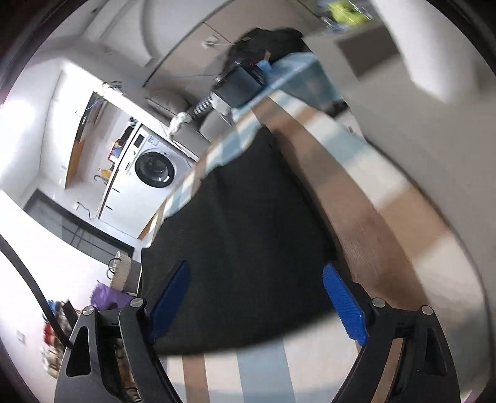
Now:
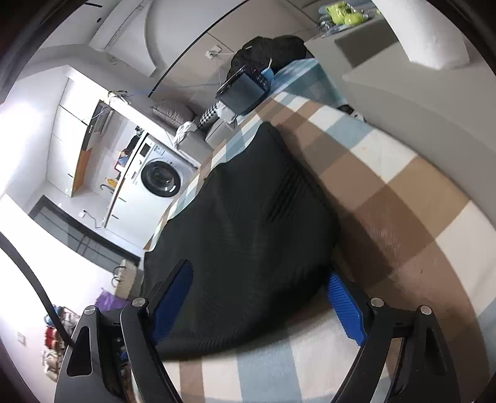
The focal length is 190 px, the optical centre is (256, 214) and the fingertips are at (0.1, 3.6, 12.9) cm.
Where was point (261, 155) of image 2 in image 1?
[257, 161]
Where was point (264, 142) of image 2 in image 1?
[261, 149]
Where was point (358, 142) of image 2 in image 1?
[353, 160]
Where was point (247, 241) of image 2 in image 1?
[244, 245]
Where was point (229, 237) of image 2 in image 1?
[224, 239]
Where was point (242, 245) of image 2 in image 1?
[239, 249]
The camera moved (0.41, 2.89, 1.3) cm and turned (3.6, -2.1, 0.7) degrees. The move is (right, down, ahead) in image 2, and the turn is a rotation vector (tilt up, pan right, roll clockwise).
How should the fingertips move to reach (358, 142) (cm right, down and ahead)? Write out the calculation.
Match in image 1: (353, 160)
Lens distortion: too large to triangulate
Depth by eye ~ 18.4 cm
Right of the camera ~ 11.7 cm
Down from the camera ~ -8.3 cm
From the fingertips = (right, down, depth) - fingertips = (11.7, -8.3, 18.4) - (0.1, 3.6, 12.9) = (11.6, -11.9, 5.5) cm
Is that point where the fingertips would close? no
